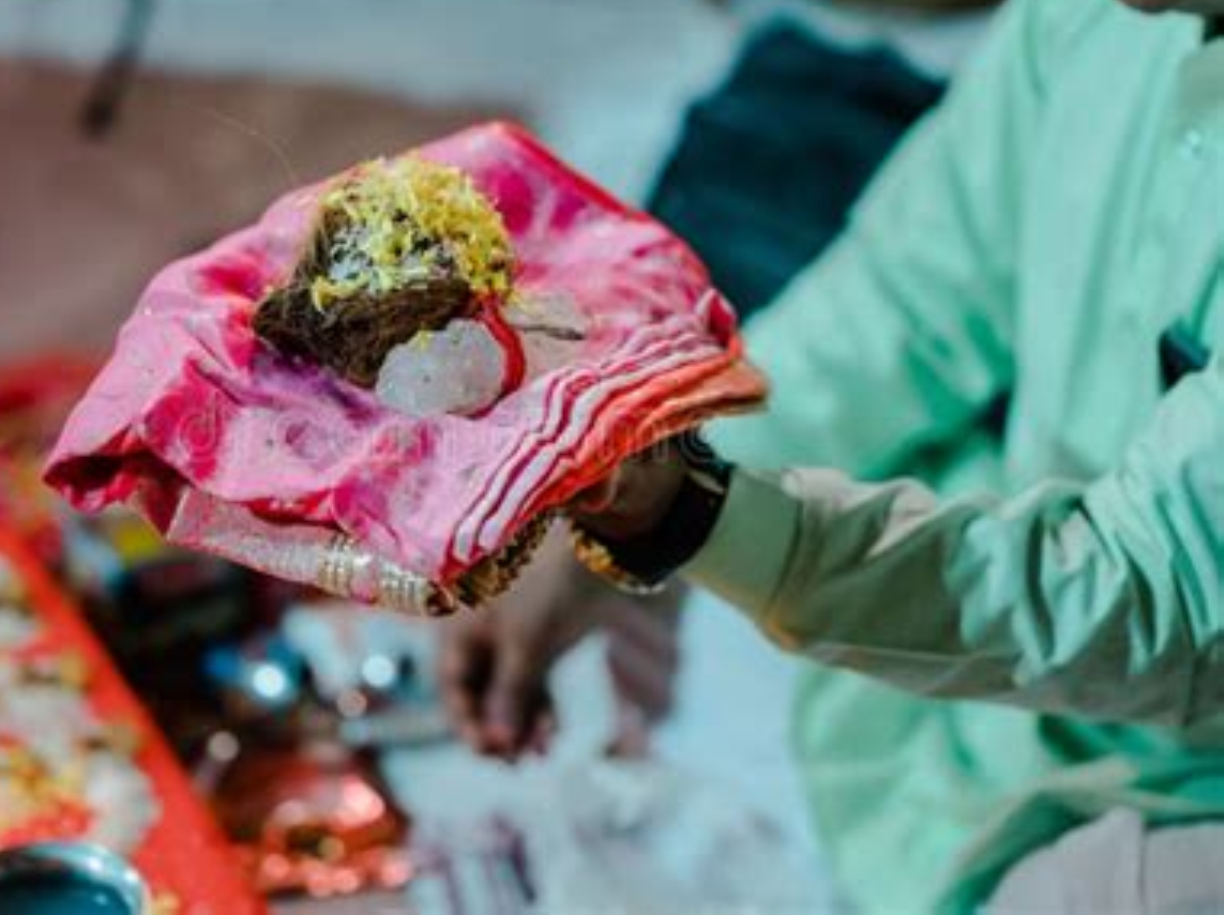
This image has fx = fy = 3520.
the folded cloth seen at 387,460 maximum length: 0.29 metres.
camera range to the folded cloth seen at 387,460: 1.44 metres.
